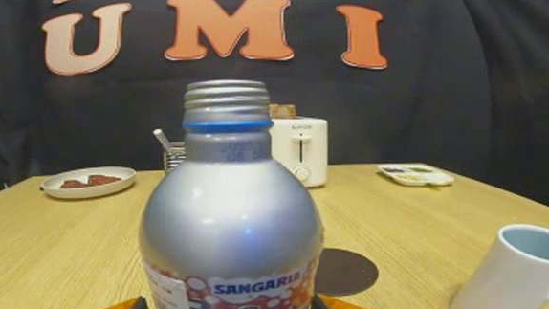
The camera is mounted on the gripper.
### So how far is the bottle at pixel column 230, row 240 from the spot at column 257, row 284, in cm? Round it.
Around 2 centimetres.

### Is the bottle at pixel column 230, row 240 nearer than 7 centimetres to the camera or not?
No.

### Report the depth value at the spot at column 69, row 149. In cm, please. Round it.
Around 74 centimetres.

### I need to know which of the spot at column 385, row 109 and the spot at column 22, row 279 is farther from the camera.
The spot at column 385, row 109.

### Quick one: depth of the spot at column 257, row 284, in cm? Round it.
Around 9 centimetres.

